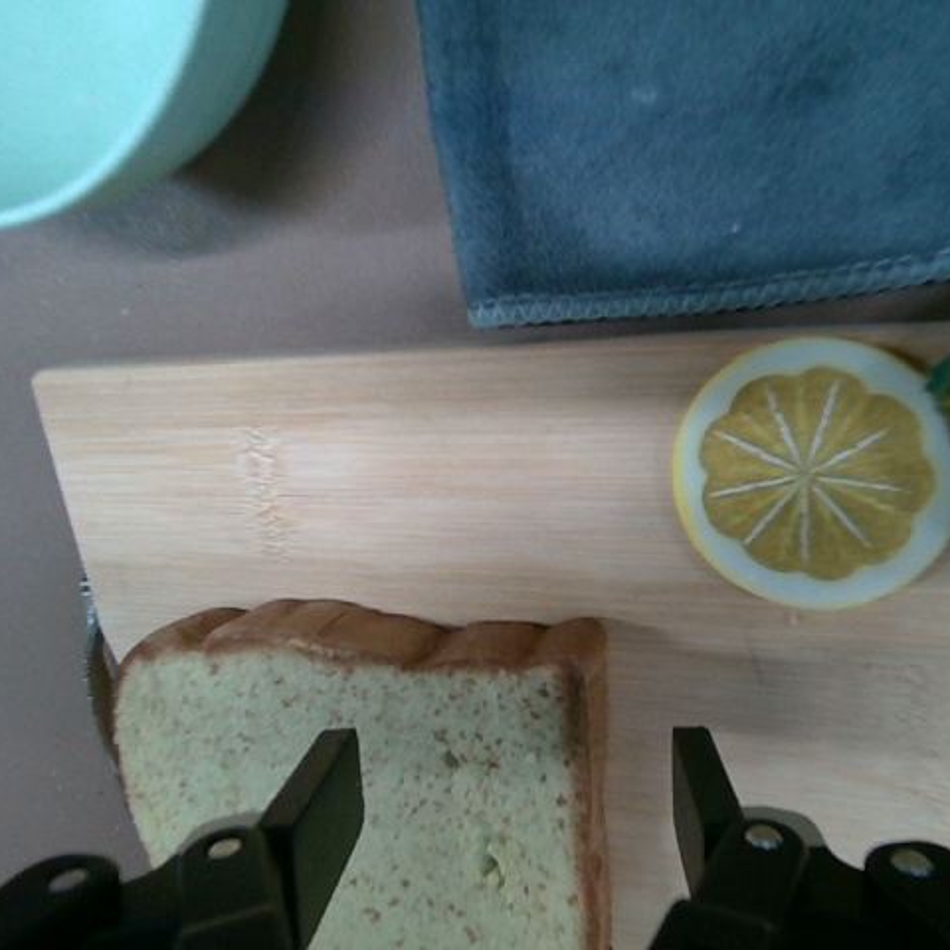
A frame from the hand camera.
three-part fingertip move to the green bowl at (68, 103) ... Left by 4.1 in, up by 5.6 in and forward by 1.1 in.
